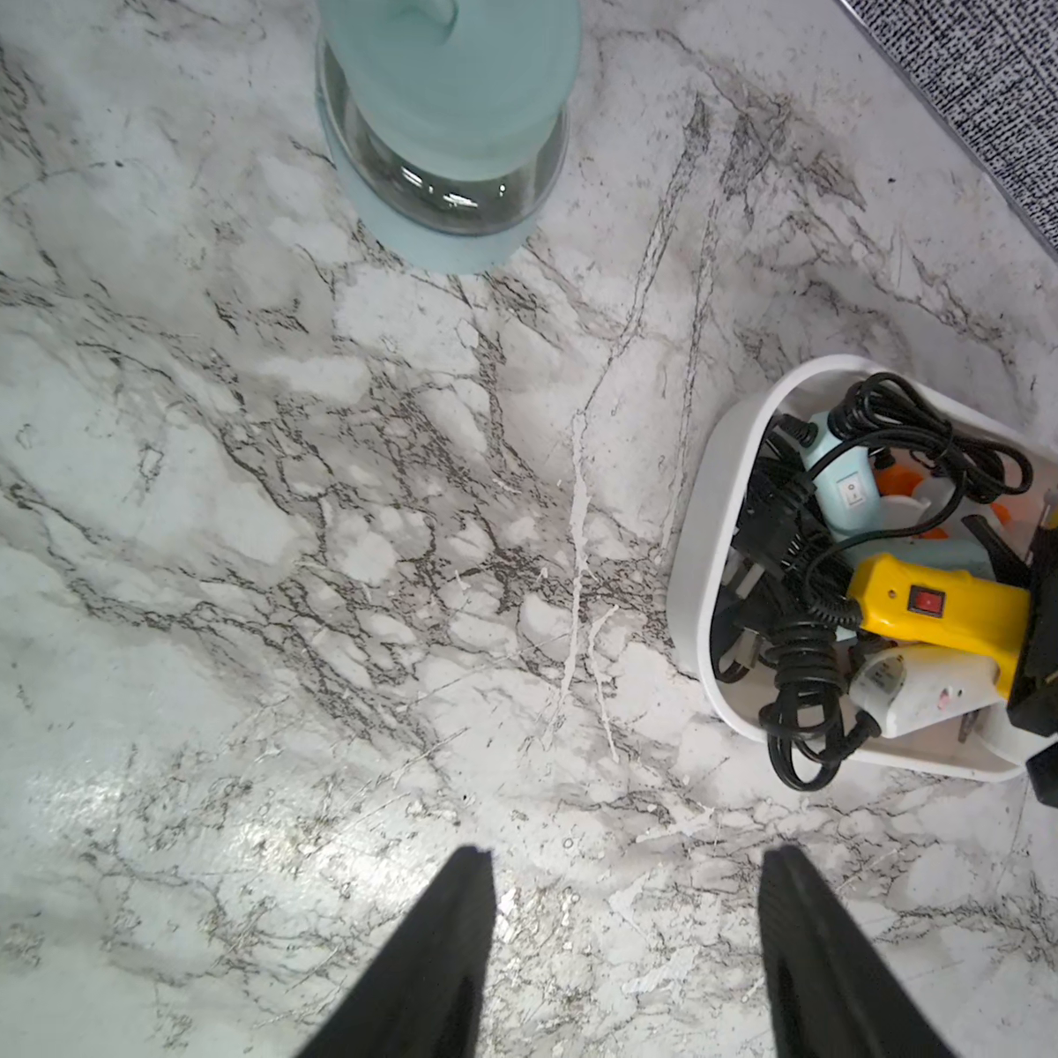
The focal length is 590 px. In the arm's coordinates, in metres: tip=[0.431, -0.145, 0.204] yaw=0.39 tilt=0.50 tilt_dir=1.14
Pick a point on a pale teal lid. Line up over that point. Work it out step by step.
Pale teal lid: at (460, 71)
Where the gripper would land: (462, 598)
Error right in the picture ~ -0.009 m
Error up in the picture ~ 0.153 m
Picture right, in the arm's axes = (cos(yaw), sin(yaw)) = (cos(0.39), sin(0.39)) = (0.925, 0.380)
Picture up, in the arm's axes = (-sin(yaw), cos(yaw)) = (-0.380, 0.925)
Move = error right * picture right + error up * picture up = -0.009 * (0.925, 0.380) + 0.153 * (-0.380, 0.925) = (-0.066, 0.138) m
Target = tip + move = (0.431, -0.145) + (-0.066, 0.138) = (0.365, -0.007) m
Distance to move = sqrt((-0.066)**2 + 0.138**2) = 0.153 m
Already lined up (within 0.02 m)? 0.153 >= 0.02, so no
